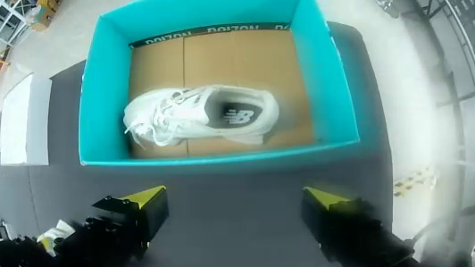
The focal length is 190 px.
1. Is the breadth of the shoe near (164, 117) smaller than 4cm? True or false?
false
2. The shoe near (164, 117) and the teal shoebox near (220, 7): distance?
~23.3cm
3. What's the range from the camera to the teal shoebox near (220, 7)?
~31.8cm
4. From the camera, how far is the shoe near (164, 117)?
~27.9cm
